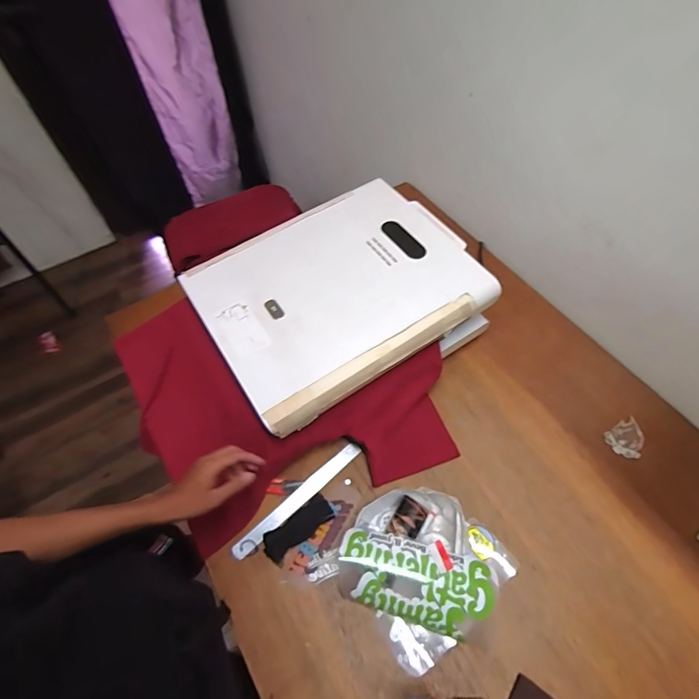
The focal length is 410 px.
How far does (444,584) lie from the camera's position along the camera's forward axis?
63.0 cm

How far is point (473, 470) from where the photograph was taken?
77.7 centimetres

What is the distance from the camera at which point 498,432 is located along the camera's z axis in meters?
0.805

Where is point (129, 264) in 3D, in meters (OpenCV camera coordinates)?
(-1.156, -0.448, 2.154)

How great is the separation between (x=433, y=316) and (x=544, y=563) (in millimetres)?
460

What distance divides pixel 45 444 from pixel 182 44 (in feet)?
5.777

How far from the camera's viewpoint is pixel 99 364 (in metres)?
1.789

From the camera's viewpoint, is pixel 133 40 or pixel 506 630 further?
pixel 133 40

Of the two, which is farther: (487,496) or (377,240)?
(377,240)

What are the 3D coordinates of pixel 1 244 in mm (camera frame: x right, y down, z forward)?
(-1376, -415, 1622)

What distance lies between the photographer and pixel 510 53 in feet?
4.886

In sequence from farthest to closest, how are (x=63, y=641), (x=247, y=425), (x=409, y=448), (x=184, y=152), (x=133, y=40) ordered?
(x=184, y=152)
(x=133, y=40)
(x=409, y=448)
(x=247, y=425)
(x=63, y=641)

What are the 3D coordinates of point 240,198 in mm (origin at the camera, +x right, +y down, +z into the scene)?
(-385, -535, 1454)

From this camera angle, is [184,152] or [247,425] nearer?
[247,425]

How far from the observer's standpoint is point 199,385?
783 mm

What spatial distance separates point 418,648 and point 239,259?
75.5 centimetres

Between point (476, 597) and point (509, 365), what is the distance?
1.469ft

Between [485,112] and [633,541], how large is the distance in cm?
162.6

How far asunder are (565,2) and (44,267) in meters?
2.434

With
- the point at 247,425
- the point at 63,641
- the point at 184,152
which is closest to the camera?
the point at 63,641

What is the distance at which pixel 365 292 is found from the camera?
786mm

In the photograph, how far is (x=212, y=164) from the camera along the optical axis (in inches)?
86.17

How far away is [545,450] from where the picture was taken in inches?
30.96
